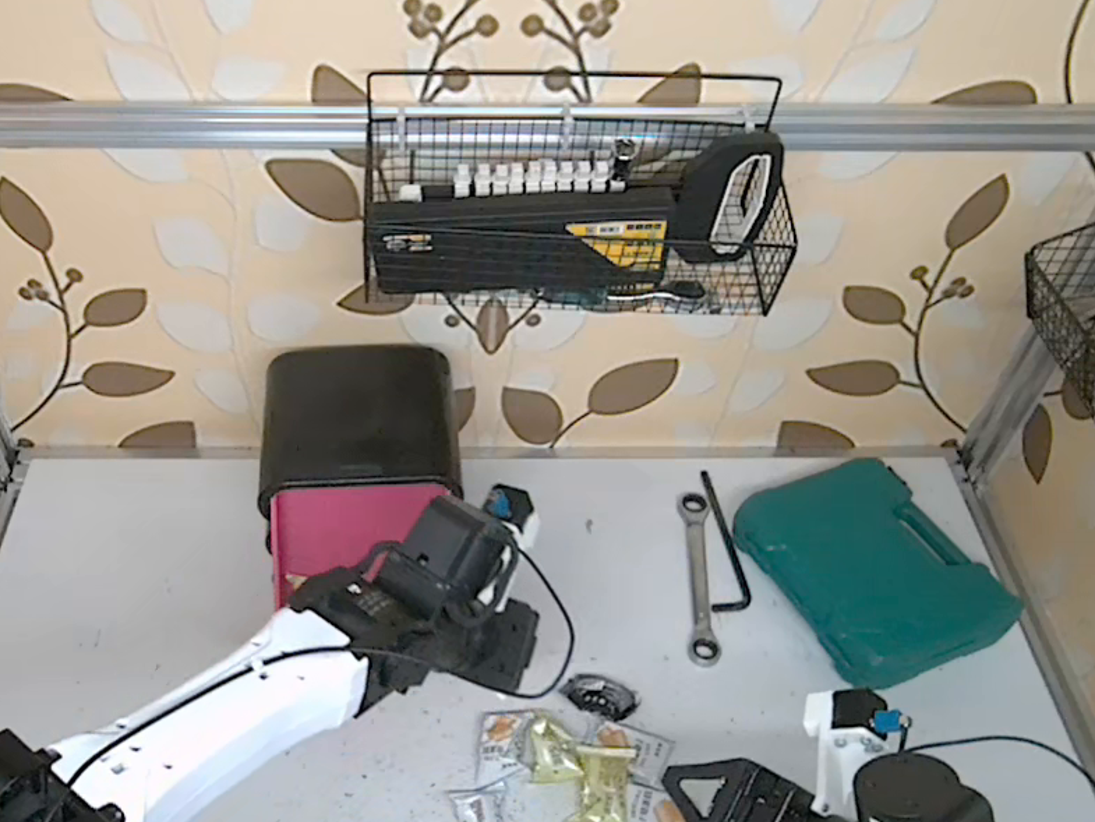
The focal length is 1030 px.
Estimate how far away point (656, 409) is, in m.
1.211
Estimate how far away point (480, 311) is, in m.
1.110
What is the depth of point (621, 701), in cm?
98.4
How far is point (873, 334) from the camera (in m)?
1.129
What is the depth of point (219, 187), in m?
0.999
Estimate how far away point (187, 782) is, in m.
0.495
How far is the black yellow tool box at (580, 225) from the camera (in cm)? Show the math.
Actual size ≈ 10.8 cm
Edges: (573, 158), (588, 292)
Apparent size = √((588 - 573)² + (292 - 158)²) = 135 px
Depth = focal length × actual size / apparent size = 1030 × 10.8 / 135 = 82.4 cm
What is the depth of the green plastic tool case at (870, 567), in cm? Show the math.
Actual size ≈ 24.8 cm
Edges: (794, 477), (946, 657)
Apparent size = √((946 - 794)² + (657 - 477)²) = 236 px
Depth = focal length × actual size / apparent size = 1030 × 24.8 / 236 = 108.2 cm
